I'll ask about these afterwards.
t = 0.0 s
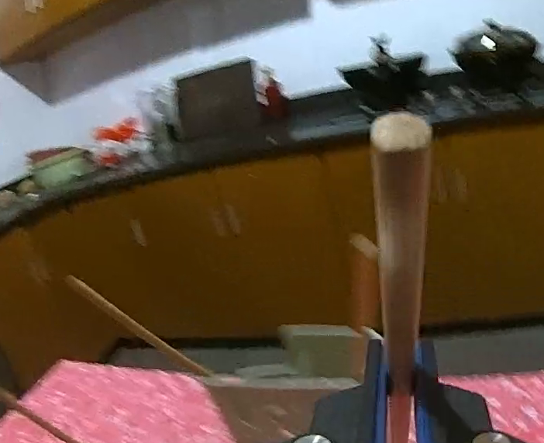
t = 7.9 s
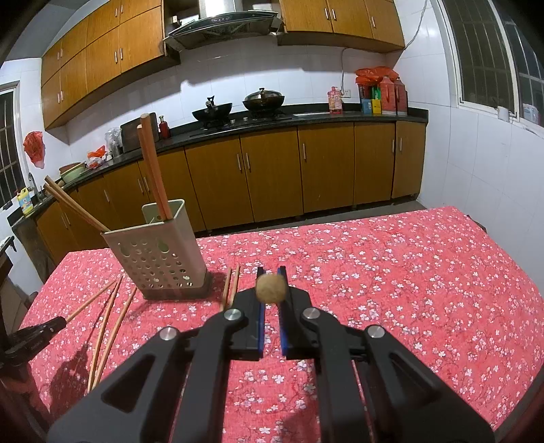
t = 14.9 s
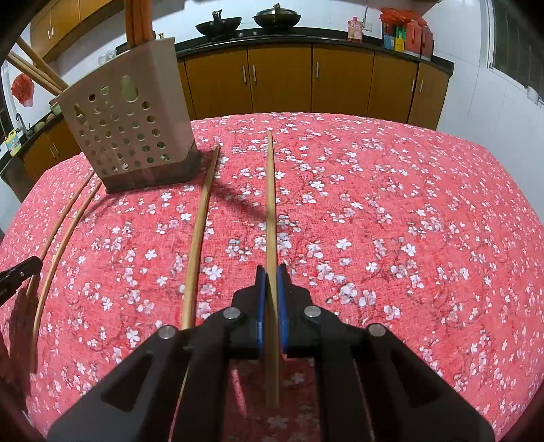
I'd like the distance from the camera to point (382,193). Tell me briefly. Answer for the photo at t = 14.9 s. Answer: The range from the camera to point (382,193) is 18cm.
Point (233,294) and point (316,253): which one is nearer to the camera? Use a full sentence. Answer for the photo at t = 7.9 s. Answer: Between point (233,294) and point (316,253), the one that comes first in depth is point (233,294).
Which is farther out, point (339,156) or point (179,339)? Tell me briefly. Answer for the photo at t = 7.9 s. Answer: For point (339,156) versus point (179,339), the deeper object is point (339,156).
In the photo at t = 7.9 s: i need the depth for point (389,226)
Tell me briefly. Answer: Along the camera's viewing axis, point (389,226) is 40cm out.
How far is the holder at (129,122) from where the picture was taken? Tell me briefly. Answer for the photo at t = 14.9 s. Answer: Measured from the camera, the holder at (129,122) is 14cm away.
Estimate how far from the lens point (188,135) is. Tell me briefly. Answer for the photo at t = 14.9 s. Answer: The photo places point (188,135) at a depth of 19cm.
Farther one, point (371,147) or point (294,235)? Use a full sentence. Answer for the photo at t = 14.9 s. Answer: Between point (294,235) and point (371,147), the one that lies farther from the camera is point (371,147).
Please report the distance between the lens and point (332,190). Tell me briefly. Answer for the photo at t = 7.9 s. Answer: In camera coordinates, point (332,190) has a depth of 153cm.
